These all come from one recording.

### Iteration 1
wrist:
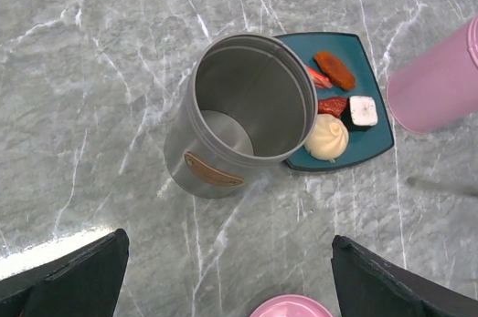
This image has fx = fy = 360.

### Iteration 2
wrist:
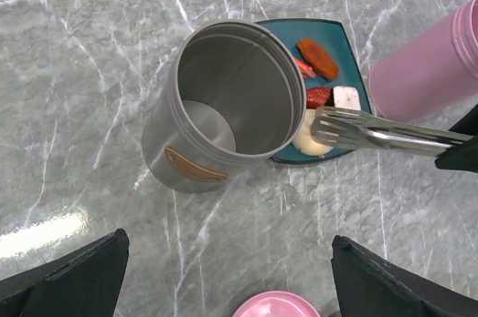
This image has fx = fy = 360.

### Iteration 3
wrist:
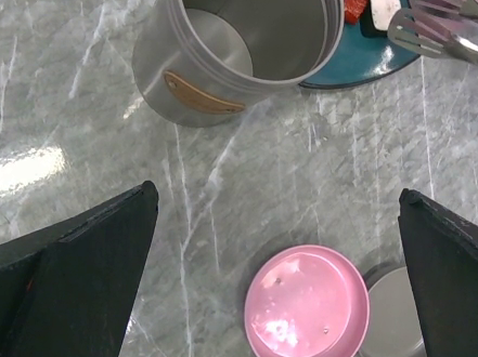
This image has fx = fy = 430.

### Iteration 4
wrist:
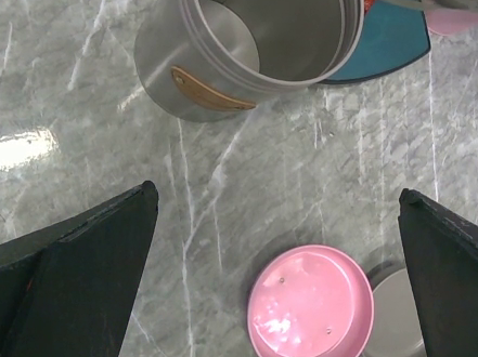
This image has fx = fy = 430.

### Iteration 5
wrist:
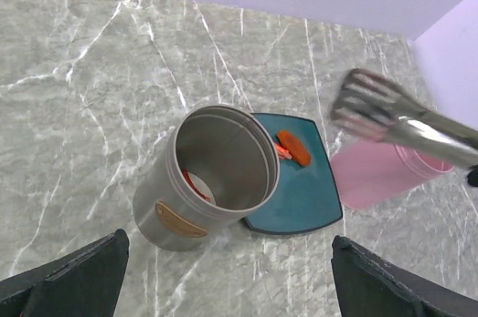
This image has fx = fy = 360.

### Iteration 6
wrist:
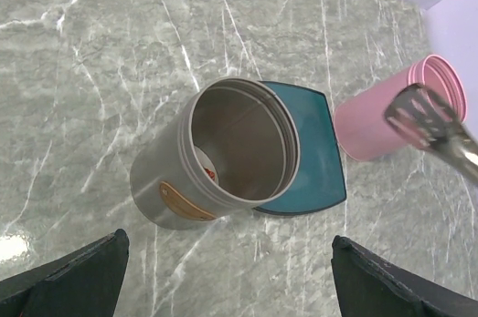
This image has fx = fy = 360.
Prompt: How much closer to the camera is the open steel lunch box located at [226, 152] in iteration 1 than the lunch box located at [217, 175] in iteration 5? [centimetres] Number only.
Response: 17

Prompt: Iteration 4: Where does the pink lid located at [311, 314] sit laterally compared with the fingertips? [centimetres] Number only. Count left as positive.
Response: -2

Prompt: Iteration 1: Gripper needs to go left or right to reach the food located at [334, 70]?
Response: right

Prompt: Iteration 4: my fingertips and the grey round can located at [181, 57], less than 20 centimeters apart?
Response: yep

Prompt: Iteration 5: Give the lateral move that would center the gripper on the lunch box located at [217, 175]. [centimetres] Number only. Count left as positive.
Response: 3

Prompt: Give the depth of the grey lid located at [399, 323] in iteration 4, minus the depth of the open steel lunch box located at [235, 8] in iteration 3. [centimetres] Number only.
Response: 8

